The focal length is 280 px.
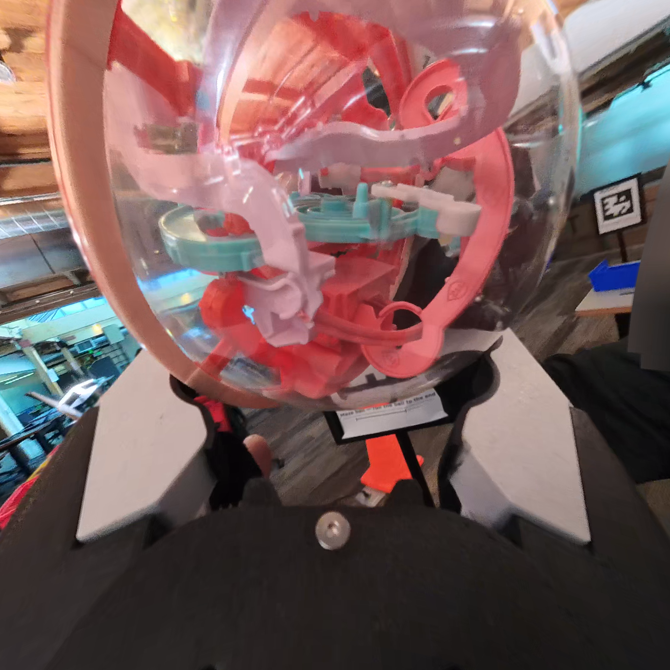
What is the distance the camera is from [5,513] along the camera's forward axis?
107.4cm

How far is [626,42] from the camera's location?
3251 millimetres

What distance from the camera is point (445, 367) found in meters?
0.086

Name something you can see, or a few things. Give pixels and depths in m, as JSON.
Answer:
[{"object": "blue bin", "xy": [612, 277], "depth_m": 1.432}, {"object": "marker sign", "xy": [618, 205], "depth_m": 1.760}, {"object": "white card", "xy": [391, 413], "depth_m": 0.537}, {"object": "maze ball", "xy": [308, 203], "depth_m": 0.063}]

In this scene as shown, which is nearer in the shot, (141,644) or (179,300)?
(141,644)

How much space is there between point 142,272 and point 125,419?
39 mm

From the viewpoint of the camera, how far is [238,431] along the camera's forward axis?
1.880 m

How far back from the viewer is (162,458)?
0.065 m

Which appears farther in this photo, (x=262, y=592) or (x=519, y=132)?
(x=519, y=132)

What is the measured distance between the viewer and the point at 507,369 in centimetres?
9.0

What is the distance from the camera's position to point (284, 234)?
0.063m

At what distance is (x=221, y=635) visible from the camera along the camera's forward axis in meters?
0.039

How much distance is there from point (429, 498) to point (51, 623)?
67.3cm

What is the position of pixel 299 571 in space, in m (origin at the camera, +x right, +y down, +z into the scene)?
(-0.006, 0.037, 0.044)

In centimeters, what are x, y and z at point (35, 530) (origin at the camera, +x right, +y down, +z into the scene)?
(-5.6, 3.7, 5.2)

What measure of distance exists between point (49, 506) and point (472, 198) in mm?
113

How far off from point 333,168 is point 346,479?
2.011 m

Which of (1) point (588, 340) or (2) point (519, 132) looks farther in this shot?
(1) point (588, 340)
